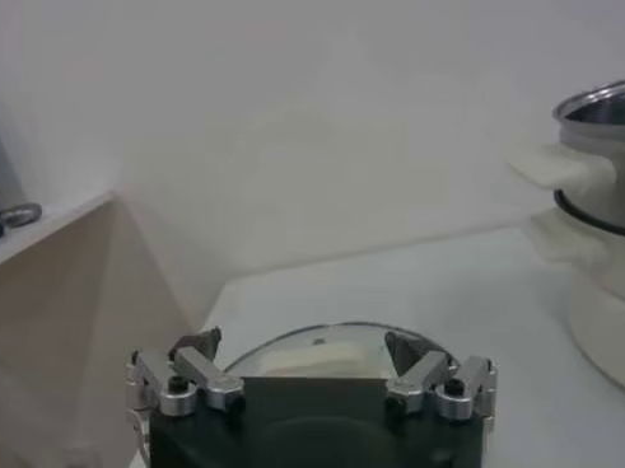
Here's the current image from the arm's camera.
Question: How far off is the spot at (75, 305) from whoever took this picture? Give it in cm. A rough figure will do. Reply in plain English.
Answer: Seen from the camera, the spot at (75, 305) lies at a depth of 81 centimetres.

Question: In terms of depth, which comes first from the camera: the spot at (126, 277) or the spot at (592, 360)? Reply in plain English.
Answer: Between the spot at (126, 277) and the spot at (592, 360), the one closer to the camera is the spot at (592, 360).

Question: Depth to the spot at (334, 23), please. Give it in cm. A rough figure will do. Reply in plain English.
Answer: The estimated depth of the spot at (334, 23) from the camera is 62 centimetres.

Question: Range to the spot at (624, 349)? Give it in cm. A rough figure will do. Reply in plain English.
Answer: The spot at (624, 349) lies at roughly 33 centimetres from the camera.

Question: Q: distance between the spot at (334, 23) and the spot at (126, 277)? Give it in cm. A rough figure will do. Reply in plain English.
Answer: distance from the spot at (334, 23) to the spot at (126, 277) is roughly 58 centimetres

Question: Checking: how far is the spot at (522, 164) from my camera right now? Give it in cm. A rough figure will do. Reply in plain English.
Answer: The distance from the camera to the spot at (522, 164) is 34 centimetres.

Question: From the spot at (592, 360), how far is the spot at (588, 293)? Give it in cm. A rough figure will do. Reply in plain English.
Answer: The Euclidean distance from the spot at (592, 360) to the spot at (588, 293) measures 7 centimetres.

